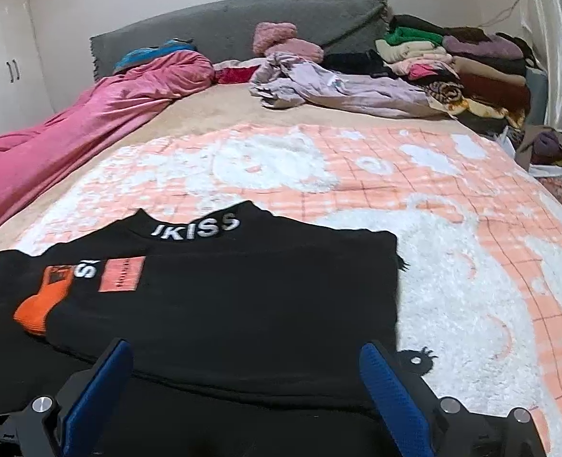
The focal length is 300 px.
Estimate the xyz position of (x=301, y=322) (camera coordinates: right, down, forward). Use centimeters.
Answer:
(1.5, 6.6, 20.0)

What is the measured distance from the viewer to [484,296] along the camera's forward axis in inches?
8.32

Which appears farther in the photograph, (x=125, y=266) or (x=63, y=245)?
(x=63, y=245)

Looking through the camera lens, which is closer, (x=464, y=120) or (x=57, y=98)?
(x=464, y=120)

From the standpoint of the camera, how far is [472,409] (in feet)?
0.443

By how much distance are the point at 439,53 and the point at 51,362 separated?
1.882 metres

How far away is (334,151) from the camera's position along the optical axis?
0.495m

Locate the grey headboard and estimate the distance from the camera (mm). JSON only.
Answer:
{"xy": [249, 25], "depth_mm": 1601}

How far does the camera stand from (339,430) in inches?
5.19

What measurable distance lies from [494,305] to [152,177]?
1.664ft

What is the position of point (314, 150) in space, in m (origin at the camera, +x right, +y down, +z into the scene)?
(0.060, -0.135, 0.495)

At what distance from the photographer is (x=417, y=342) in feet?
0.616

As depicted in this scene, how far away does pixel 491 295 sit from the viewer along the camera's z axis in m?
0.211

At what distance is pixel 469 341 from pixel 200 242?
0.257 m

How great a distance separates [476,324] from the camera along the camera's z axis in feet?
0.619

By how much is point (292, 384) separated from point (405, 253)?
6.86 inches

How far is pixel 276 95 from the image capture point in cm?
83.2

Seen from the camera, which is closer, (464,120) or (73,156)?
(73,156)
